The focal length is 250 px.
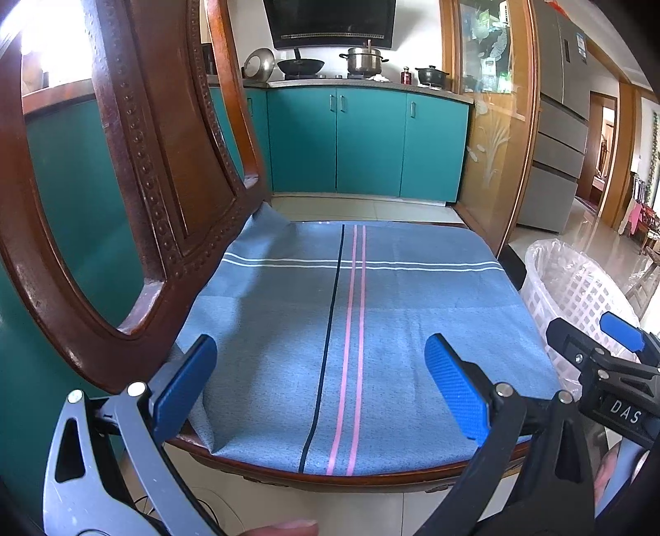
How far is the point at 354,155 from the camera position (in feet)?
4.768

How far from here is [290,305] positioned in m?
0.297

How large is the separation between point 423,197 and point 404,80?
0.938 meters

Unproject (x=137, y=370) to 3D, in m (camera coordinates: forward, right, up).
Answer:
(0.136, -0.131, -0.075)

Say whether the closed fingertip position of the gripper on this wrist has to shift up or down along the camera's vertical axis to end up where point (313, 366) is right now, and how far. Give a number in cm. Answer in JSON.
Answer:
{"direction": "down", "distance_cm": 6.1}

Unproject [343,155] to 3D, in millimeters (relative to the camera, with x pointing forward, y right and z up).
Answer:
(1462, 146, 682)

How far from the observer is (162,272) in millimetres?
184

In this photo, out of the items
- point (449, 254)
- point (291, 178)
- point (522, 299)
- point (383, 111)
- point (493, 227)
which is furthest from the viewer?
point (291, 178)

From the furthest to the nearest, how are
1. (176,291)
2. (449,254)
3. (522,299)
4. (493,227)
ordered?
(493,227), (449,254), (522,299), (176,291)

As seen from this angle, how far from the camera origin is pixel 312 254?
0.380 meters

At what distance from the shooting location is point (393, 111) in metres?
1.254

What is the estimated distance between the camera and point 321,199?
163.2 centimetres

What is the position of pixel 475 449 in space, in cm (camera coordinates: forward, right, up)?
(13.7, 12.8, -15.1)

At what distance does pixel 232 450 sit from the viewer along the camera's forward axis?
0.478 feet

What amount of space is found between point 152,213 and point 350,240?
11.61 inches

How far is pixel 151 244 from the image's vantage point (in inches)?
6.92

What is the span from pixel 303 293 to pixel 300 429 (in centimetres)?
17.1

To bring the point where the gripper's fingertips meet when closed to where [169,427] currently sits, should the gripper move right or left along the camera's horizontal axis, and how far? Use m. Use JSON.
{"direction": "left", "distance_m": 0.048}

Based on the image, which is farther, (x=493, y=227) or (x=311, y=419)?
(x=493, y=227)

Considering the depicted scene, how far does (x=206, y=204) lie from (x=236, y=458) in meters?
0.249

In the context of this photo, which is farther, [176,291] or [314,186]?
[314,186]

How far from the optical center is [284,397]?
0.657 feet

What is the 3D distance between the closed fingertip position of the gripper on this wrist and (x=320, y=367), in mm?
114

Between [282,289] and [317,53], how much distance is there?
1884mm

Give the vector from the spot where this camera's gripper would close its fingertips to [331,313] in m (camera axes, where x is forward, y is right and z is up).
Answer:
(0.154, 0.014, -0.019)

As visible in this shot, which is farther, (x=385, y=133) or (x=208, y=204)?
(x=385, y=133)

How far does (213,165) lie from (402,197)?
4.980 ft
